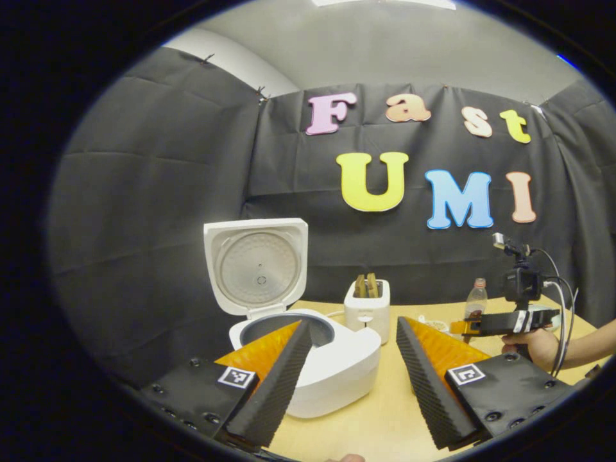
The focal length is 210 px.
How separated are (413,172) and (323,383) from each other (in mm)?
971

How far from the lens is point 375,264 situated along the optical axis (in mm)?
906

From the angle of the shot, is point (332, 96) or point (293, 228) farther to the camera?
point (332, 96)

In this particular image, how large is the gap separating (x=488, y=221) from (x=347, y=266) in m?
0.750

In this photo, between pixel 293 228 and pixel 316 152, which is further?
pixel 316 152

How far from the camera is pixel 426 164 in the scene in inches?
32.14

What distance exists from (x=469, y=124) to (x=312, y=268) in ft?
4.055

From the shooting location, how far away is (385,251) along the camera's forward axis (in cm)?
88.9

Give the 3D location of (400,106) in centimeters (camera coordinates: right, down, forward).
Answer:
(46.1, -79.4, 84.5)

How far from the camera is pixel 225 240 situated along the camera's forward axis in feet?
1.363

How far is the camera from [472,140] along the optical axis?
2.336 feet

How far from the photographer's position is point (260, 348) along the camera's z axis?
0.103m

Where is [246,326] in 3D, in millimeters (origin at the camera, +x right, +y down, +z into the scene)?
(-162, 259, 439)

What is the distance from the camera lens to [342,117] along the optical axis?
0.948 meters

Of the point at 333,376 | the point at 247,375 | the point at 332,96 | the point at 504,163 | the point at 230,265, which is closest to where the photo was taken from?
the point at 247,375

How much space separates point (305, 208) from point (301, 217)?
0.057 meters

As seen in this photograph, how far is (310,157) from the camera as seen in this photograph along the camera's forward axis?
1.003 meters

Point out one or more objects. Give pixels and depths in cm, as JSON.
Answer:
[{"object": "white rice cooker", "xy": [329, 366], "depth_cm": 24.3}]
